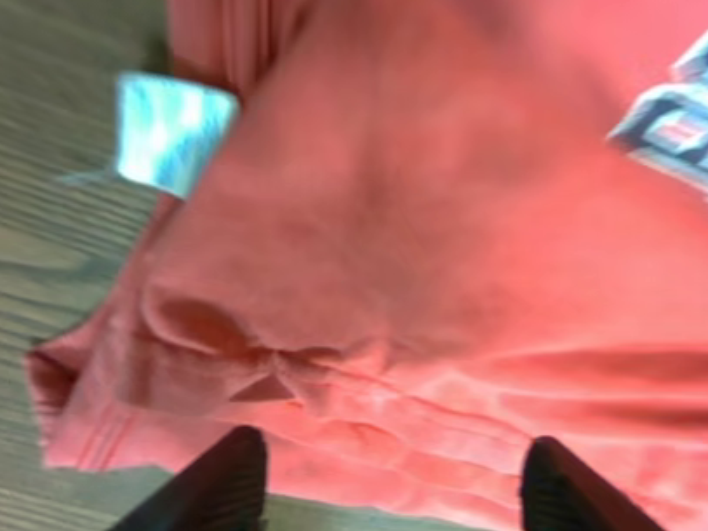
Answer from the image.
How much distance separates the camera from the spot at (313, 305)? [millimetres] 168 mm
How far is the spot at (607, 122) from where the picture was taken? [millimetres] 140 mm
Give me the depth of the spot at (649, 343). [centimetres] 17.1 cm
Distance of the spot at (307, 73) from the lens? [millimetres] 140 mm
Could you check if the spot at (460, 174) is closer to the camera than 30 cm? Yes
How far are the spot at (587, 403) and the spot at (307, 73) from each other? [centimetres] 13.4 cm
